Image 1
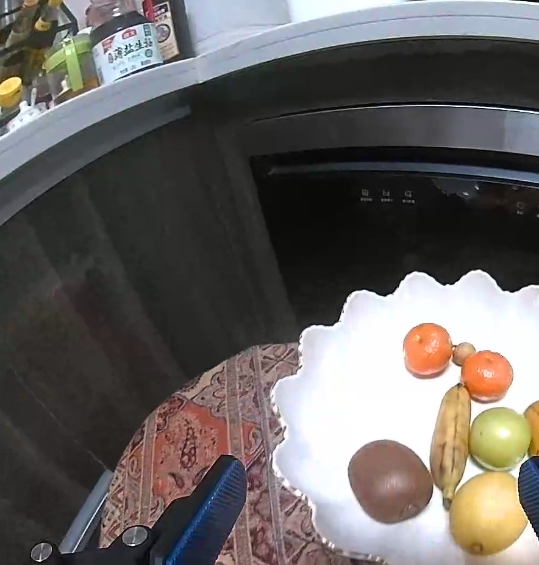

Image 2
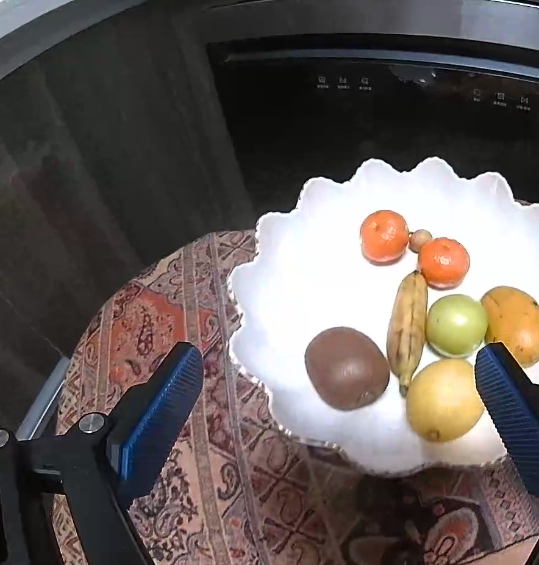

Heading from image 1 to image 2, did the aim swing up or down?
down
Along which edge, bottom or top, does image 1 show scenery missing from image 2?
top
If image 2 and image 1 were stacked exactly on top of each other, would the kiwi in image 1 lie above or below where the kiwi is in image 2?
below
